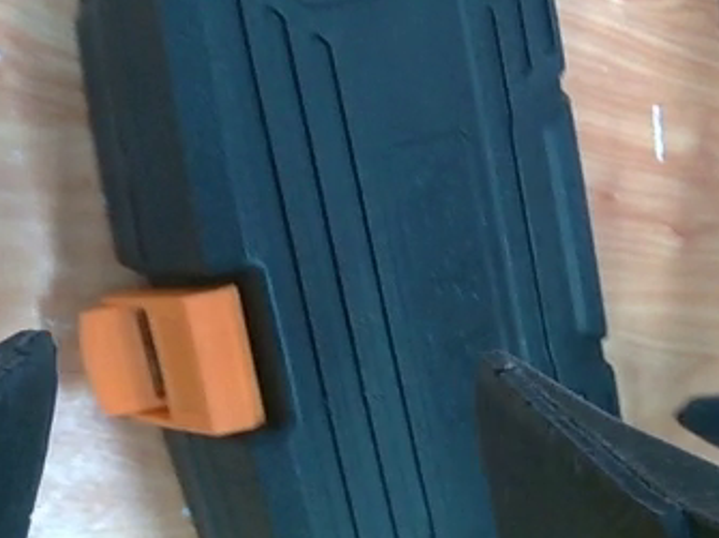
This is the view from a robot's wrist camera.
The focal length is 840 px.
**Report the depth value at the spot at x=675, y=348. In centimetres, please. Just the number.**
42.5

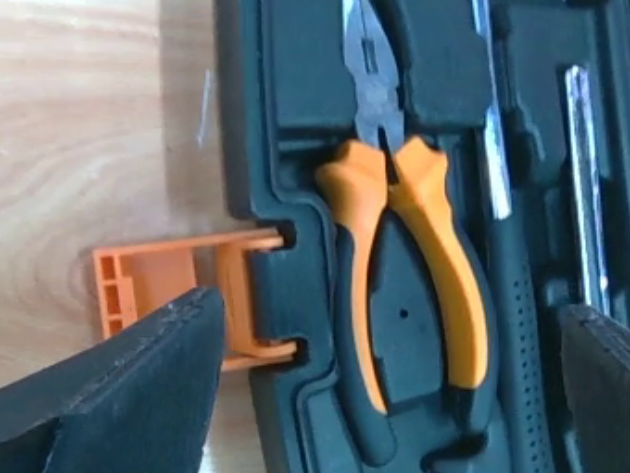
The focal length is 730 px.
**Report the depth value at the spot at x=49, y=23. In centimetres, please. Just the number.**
19.8

